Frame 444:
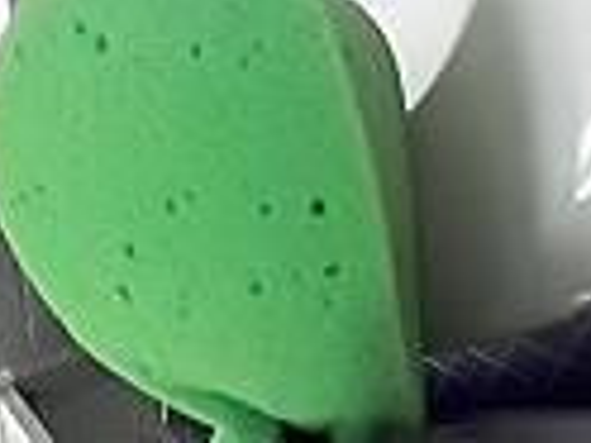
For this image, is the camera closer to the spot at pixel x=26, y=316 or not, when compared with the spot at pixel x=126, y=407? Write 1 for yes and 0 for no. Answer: 1
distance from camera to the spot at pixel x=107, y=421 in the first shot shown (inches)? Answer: About 35.0 inches from the camera.
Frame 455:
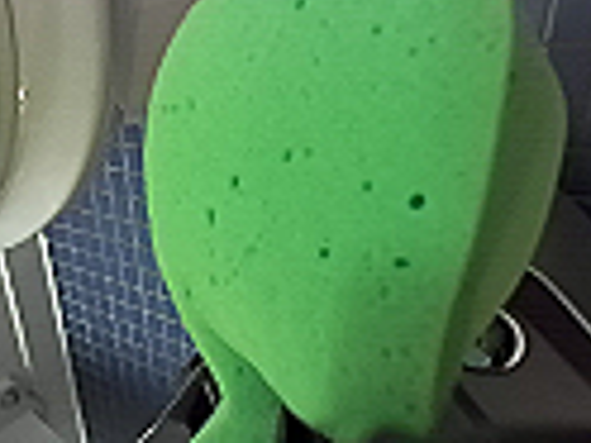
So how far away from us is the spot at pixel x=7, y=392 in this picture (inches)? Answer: 36.4 inches from the camera.
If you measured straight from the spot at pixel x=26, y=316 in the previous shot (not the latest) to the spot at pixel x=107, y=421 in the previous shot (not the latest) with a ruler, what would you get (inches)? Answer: Roughly 12.1 inches in a straight line.
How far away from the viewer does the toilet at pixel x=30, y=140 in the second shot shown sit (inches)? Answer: Roughly 9.6 inches from the viewpoint.
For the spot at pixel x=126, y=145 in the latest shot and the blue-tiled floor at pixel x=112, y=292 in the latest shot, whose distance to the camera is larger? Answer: The blue-tiled floor at pixel x=112, y=292 in the latest shot, by depth.
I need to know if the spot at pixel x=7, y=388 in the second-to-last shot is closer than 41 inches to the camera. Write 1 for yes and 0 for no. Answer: 1
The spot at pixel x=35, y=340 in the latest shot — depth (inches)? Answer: I'd estimate 40.0 inches.
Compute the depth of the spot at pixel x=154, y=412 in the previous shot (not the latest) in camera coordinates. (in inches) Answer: The camera is 36.6 inches from the spot at pixel x=154, y=412 in the previous shot (not the latest).
